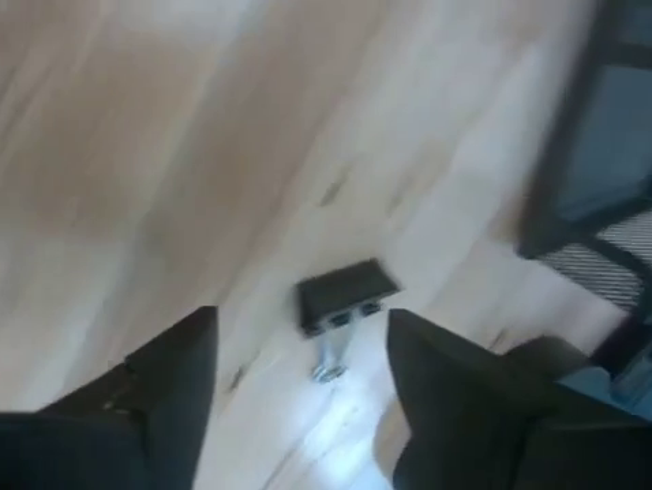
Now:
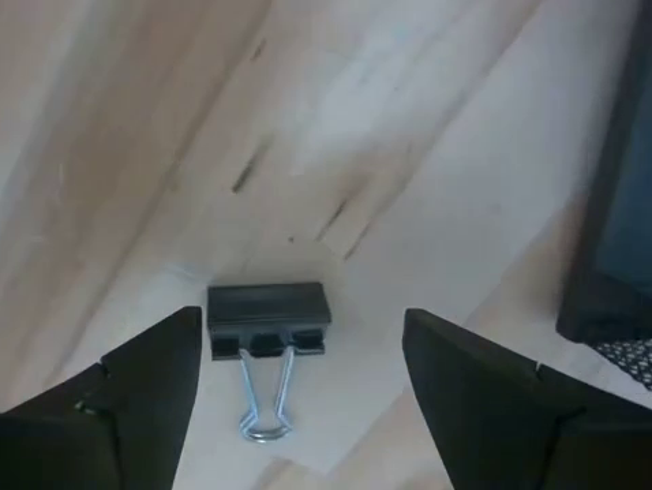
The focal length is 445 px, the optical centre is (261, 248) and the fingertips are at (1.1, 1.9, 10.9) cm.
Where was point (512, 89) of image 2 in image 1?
[514, 91]
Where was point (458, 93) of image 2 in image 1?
[481, 102]
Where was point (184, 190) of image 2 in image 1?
[283, 214]
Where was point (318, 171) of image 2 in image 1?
[386, 175]
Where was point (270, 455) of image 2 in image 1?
[331, 387]
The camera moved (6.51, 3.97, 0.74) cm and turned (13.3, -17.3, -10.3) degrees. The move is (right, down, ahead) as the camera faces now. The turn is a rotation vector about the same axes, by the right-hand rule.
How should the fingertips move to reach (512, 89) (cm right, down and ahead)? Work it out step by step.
In image 1: (514, 91)
Lens distortion: small
Without the rotation = (514, 91) rotated by (-13.3, 17.3, 10.3) degrees = (739, 245)
Shift in x = 739 - 512 = 227 px
Pixels from centre = 739 - 261 = 478 px
Depth = (focal length * move right - pixels from centre * move ahead) / shift = (445 * 6.51 - 478 * 0.74) / 227 = (2896.95 - 353.72) / 227 = 2543.23 / 227 = 11.2 cm
Right of the camera = (x - centre x) * depth / focal length = (512 - 261) * 11.2 / 445 = 6.3 cm
Down from the camera = (y - centre y) * depth / focal length = (89 - 248) * 11.2 / 445 = -4.0 cm
From the fingertips = (right, down, depth) - fingertips = (6.3, -4.0, 11.2) - (1.1, 1.9, 10.9) = (5.2, -5.9, 0.3) cm
Would the fingertips close on that exact spot? no
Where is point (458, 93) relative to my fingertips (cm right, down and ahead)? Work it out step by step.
In image 1: (481, 102)
Lens distortion: small
Without the rotation = (481, 102) rotated by (-13.3, 17.3, 10.3) degrees = (688, 252)
Shift in x = 688 - 458 = 230 px
Pixels from centre = 688 - 261 = 427 px
Depth = (focal length * move right - pixels from centre * move ahead) / shift = (445 * 6.51 - 427 * 0.74) / 230 = (2896.95 - 315.98) / 230 = 2580.97 / 230 = 11.2 cm
Right of the camera = (x - centre x) * depth / focal length = (458 - 261) * 11.2 / 445 = 5.0 cm
Down from the camera = (y - centre y) * depth / focal length = (93 - 248) * 11.2 / 445 = -3.9 cm
From the fingertips = (right, down, depth) - fingertips = (5.0, -3.9, 11.2) - (1.1, 1.9, 10.9) = (3.9, -5.8, 0.3) cm
Would the fingertips close on that exact spot? no
